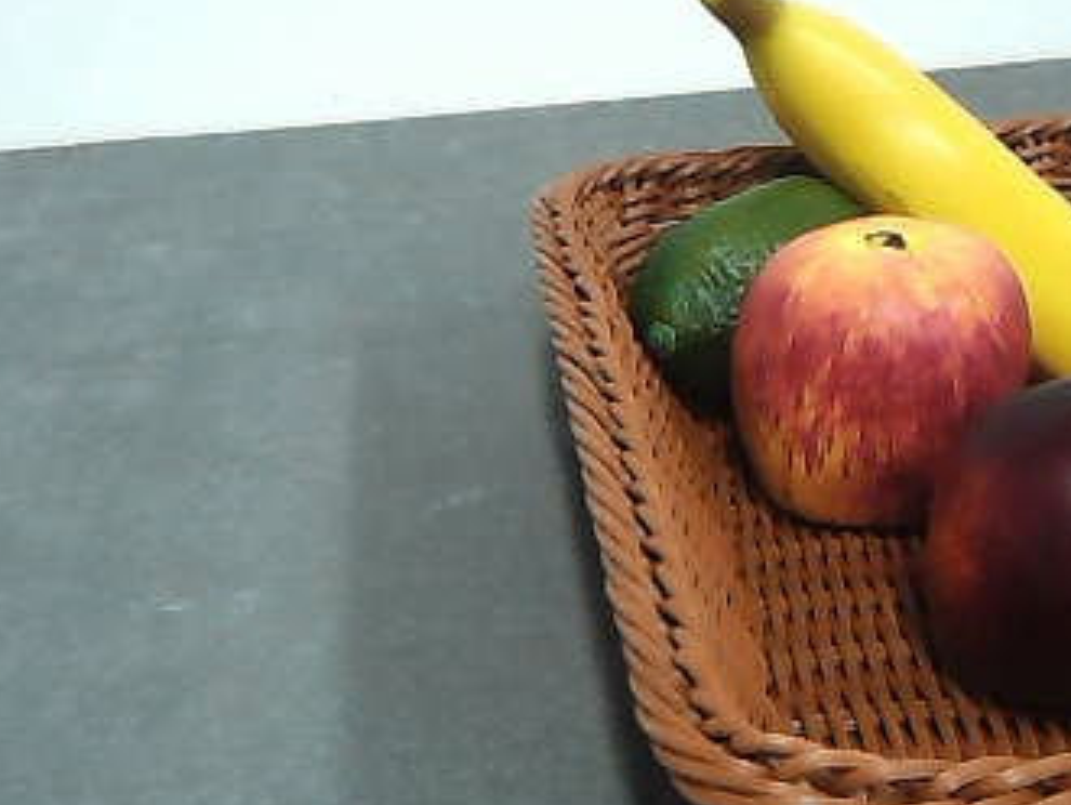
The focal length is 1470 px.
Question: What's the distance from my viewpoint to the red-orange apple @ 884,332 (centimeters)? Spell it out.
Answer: Thirty-two centimetres

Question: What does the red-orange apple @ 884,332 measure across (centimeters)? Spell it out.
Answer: Seven centimetres

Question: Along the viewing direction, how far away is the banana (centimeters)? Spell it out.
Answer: Forty centimetres

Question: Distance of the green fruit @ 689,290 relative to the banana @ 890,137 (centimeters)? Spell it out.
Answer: Seven centimetres

